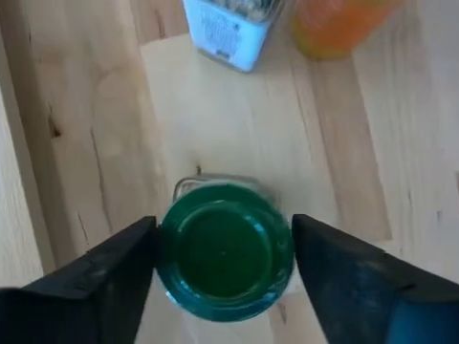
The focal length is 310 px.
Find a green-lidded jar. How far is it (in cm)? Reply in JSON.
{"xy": [227, 247], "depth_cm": 9.1}
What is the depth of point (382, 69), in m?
0.191
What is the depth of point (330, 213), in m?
0.197
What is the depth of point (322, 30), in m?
0.162
